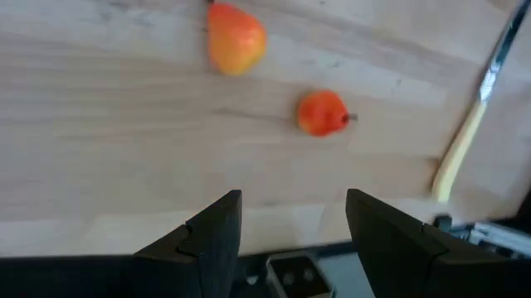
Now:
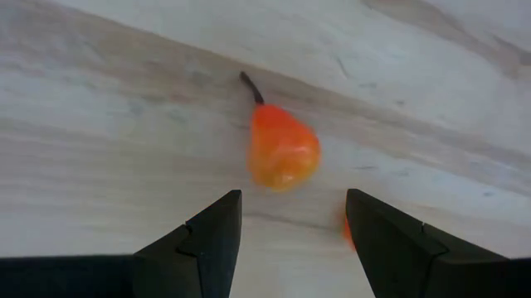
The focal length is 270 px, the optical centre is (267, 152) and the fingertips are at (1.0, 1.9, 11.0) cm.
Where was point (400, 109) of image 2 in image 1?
[322, 8]
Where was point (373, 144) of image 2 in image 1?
[307, 39]
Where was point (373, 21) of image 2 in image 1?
out of view
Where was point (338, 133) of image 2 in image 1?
[277, 29]
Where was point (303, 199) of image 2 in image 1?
[259, 92]
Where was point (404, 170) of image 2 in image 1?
[335, 62]
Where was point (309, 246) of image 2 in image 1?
[272, 138]
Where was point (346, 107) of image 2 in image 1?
[280, 7]
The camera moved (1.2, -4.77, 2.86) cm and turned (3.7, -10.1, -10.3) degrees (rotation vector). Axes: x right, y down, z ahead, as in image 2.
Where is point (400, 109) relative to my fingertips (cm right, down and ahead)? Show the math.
Same point in image 1: (322, 8)
Lens distortion: small
Corrected for the turn = (322, 8) rotated by (-3.7, 10.1, 10.3) degrees = (396, 38)
Shift in y = 38 - 109 = -71 px
Pixels from centre = 38 - 152 = -114 px
Depth = (focal length · move down - pixels from centre · move ahead) / shift = (270 · (-4.77) - (-114) · 2.86) / (-71) = (-1287.9 - (-326.04)) / (-71) = -961.86 / (-71) = 13.5 cm
Right of the camera = (x - centre x) · depth / focal length = (400 - 267) · 13.5 / 270 = 6.7 cm
Down from the camera = (y - centre y) · depth / focal length = (109 - 152) · 13.5 / 270 = -2.1 cm
Offset = (right, down, depth) - fingertips = (6.7, -2.1, 13.5) - (1.0, 1.9, 11.0) = (5.7, -4.0, 2.5) cm
Between the fingers? no
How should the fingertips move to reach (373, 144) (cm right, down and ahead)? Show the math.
Same point in image 1: (307, 39)
Lens distortion: small
Corrected for the turn = (307, 39) rotated by (-3.7, 10.1, 10.3) degrees = (375, 67)
Shift in y = 67 - 144 = -77 px
Pixels from centre = 67 - 152 = -85 px
Depth = (focal length · move down - pixels from centre · move ahead) / shift = (270 · (-4.77) - (-85) · 2.86) / (-77) = (-1287.9 - (-243.1)) / (-77) = -1044.8 / (-77) = 13.6 cm
Right of the camera = (x - centre x) · depth / focal length = (373 - 267) · 13.6 / 270 = 5.3 cm
Down from the camera = (y - centre y) · depth / focal length = (144 - 152) · 13.6 / 270 = -0.4 cm
Offset = (right, down, depth) - fingertips = (5.3, -0.4, 13.6) - (1.0, 1.9, 11.0) = (4.3, -2.3, 2.6) cm
Between the fingers? no
